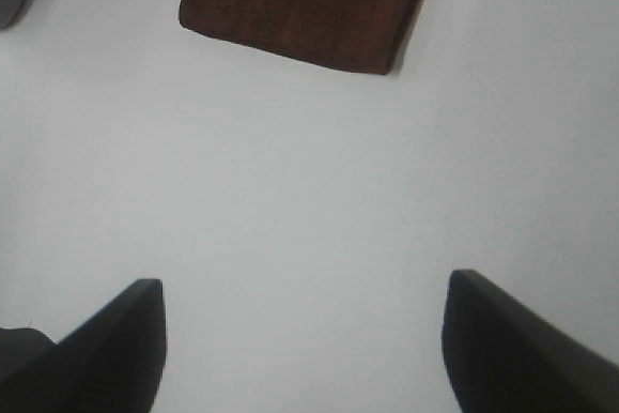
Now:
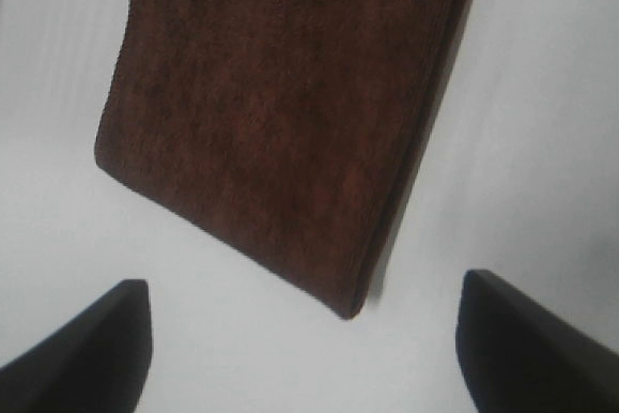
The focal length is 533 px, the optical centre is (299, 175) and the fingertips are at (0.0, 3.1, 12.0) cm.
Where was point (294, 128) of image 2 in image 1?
out of view
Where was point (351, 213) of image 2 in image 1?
[385, 12]
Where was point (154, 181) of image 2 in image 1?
[230, 23]
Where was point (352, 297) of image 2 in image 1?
[385, 61]
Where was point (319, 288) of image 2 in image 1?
[362, 60]
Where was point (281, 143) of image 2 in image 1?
out of view
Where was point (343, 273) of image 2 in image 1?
[381, 44]
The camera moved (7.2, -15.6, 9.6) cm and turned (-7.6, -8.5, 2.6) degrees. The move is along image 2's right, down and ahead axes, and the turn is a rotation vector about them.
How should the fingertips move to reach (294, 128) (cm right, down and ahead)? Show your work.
Same point in image 1: out of view, so can't triangulate
Depth ~ 21.5 cm
Right of the camera = (x - centre x) * depth / focal length = (294 - 299) * 21.5 / 533 = -0.2 cm
Down from the camera = (y - centre y) * depth / focal length = (128 - 175) * 21.5 / 533 = -1.9 cm
From the fingertips = (right, down, depth) - fingertips = (-0.2, -1.9, 21.5) - (0.0, 3.1, 12.0) = (-0.2, -5.0, 9.5) cm
Would closing now pinch that exact spot? no
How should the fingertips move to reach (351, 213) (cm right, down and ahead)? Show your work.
Same point in image 1: (385, 12)
Lens distortion: small
Without the rotation = (385, 12) rotated by (7.6, 8.5, -2.6) degrees = (466, -83)
Shift in y = -83 - 213 = -296 px
Pixels from centre = -83 - 175 = -258 px
Depth = (focal length * move down - pixels from centre * move ahead) / shift = (533 * (-15.6) - (-258) * 9.6) / (-296) = (-8314.8 - (-2476.8)) / (-296) = -5838 / (-296) = 19.7 cm
Right of the camera = (x - centre x) * depth / focal length = (351 - 299) * 19.7 / 533 = 1.9 cm
Down from the camera = (y - centre y) * depth / focal length = (213 - 175) * 19.7 / 533 = 1.4 cm
From the fingertips = (right, down, depth) - fingertips = (1.9, 1.4, 19.7) - (0.0, 3.1, 12.0) = (1.9, -1.7, 7.7) cm
Would closing now pinch that exact spot? no
